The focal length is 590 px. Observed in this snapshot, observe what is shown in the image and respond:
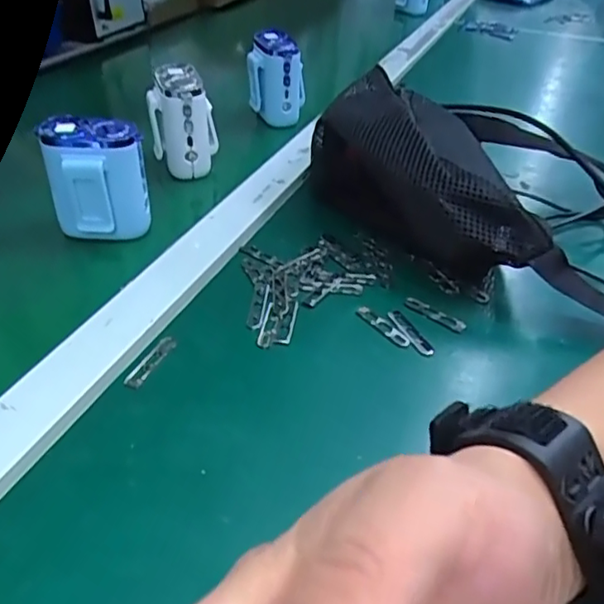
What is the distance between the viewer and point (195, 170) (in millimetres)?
538

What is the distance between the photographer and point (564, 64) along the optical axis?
3.017ft

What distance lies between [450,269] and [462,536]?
1.023 feet

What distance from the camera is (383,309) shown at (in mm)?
392

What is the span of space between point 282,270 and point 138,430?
162mm

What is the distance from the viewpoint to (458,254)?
39.9 cm

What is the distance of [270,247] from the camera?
446 millimetres

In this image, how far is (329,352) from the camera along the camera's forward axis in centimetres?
36.0

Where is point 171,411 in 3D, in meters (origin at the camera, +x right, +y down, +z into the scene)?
(-0.071, 0.060, 0.323)

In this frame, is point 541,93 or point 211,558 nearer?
point 211,558

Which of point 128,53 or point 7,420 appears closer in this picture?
point 7,420

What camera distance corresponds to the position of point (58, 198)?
430 millimetres

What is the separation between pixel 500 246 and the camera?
380mm

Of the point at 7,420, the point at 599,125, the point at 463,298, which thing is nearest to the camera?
the point at 7,420

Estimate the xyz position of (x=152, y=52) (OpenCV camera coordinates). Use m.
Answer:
(-0.244, -0.407, 0.969)

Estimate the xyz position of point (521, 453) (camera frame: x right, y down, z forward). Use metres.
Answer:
(0.064, 0.044, 0.172)

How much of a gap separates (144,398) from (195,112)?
28.1 cm

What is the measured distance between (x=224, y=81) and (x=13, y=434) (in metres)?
0.965

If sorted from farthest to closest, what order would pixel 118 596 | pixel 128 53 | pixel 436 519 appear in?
pixel 128 53, pixel 118 596, pixel 436 519

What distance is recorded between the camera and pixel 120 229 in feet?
1.463

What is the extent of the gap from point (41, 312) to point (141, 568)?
2.586 feet

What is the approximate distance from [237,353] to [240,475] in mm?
89

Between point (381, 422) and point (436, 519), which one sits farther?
point (381, 422)
